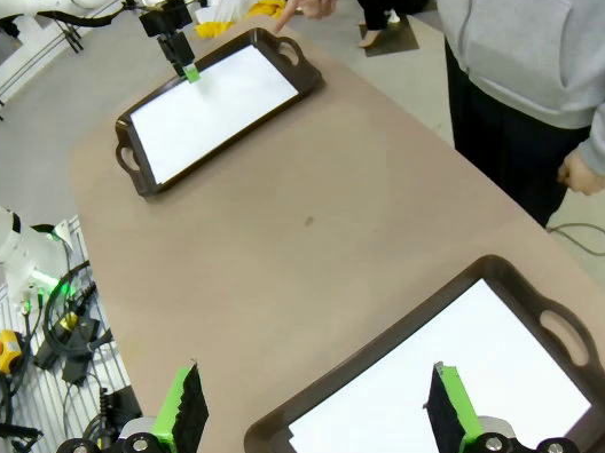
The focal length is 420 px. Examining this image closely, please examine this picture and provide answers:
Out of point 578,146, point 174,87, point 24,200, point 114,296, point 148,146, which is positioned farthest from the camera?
point 24,200

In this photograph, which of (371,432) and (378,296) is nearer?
(371,432)

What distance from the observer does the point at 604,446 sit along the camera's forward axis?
32.3cm

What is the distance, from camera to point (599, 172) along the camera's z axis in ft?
1.662

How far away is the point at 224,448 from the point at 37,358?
1.908ft

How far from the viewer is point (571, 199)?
1362mm

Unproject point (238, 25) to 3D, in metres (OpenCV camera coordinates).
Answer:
(-0.159, -0.498, 0.932)

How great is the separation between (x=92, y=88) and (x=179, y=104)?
98.96 inches

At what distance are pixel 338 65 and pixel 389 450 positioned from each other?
655mm

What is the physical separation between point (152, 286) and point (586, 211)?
1504mm

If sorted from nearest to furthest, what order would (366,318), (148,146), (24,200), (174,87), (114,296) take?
(366,318)
(114,296)
(148,146)
(174,87)
(24,200)

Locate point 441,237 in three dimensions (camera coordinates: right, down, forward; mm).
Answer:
(184, 13, 525)

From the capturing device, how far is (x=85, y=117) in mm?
2589

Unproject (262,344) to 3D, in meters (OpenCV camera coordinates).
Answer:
(-0.052, 0.155, 0.524)

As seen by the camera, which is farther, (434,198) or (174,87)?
(174,87)

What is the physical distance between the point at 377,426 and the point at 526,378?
18.3cm

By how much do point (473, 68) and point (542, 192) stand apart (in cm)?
32.9

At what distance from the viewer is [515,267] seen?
47.6 centimetres

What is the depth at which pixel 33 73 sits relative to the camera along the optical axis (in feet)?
11.204

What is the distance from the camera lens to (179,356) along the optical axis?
1.802 feet

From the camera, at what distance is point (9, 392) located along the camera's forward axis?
0.734 meters

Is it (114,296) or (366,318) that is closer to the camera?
(366,318)

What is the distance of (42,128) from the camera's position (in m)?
2.762
